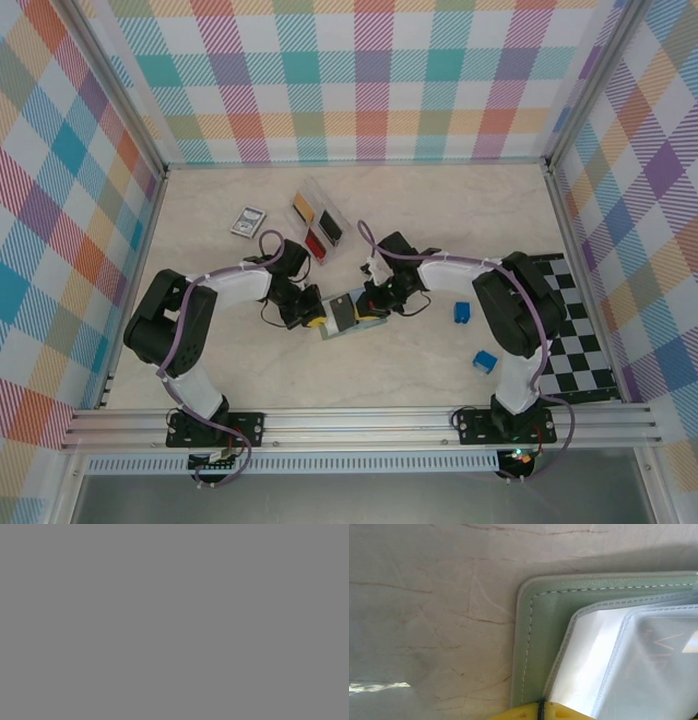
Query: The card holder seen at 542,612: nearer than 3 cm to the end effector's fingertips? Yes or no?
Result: no
